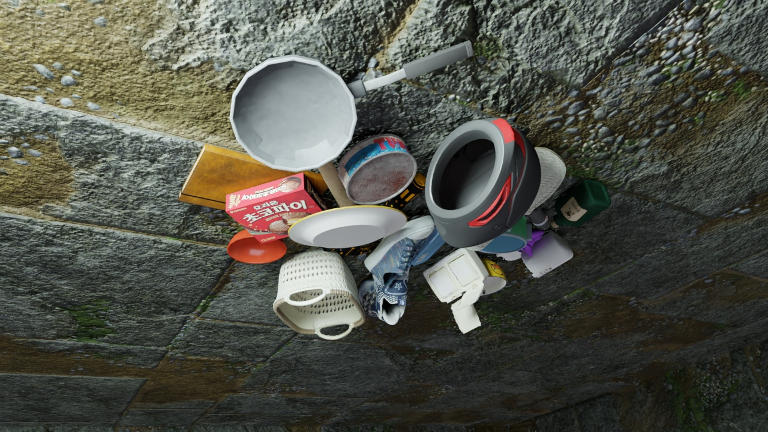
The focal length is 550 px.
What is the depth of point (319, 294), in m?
1.215
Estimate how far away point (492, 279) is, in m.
1.343
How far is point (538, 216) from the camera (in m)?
1.168
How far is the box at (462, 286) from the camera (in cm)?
129.4
